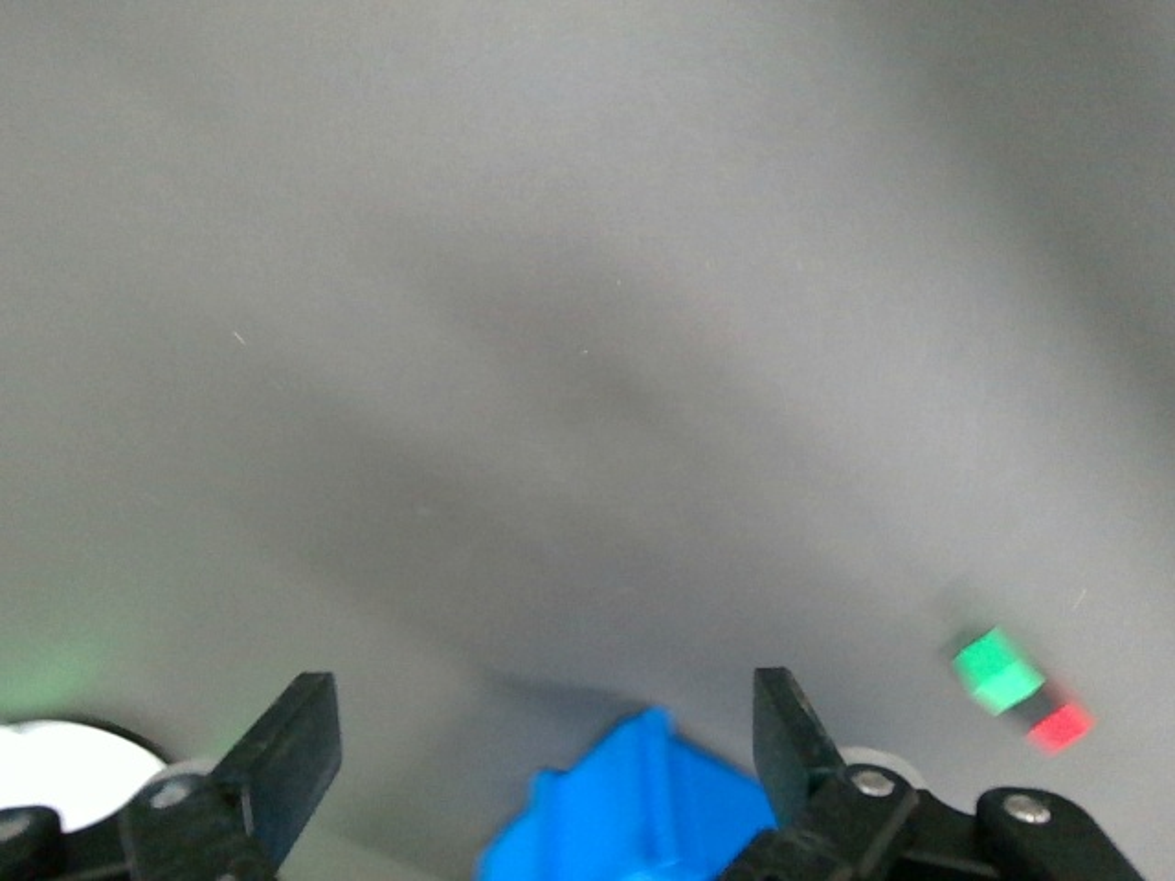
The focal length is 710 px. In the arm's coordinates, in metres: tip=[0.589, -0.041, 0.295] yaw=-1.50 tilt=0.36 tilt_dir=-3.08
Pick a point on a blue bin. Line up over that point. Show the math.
Blue bin: at (650, 808)
Going straight down, the gripper lands at: (574, 337)
Offset right in the picture: about 0.045 m
Offset up in the picture: about -0.310 m
Picture right, in the arm's axes = (cos(yaw), sin(yaw)) = (cos(-1.50), sin(-1.50)) = (0.071, -0.997)
Picture up, in the arm's axes = (-sin(yaw), cos(yaw)) = (0.997, 0.071)
Move = offset right * picture right + offset up * picture up = 0.045 * (0.071, -0.997) + (-0.310) * (0.997, 0.071) = (-0.306, -0.067) m
Target = tip + move = (0.589, -0.041) + (-0.306, -0.067) = (0.283, -0.108) m
Length of the move = sqrt((-0.306)^2 + (-0.067)^2) = 0.313 m
Lined up before moving (within 0.02 m)? 0.313 >= 0.02, so no
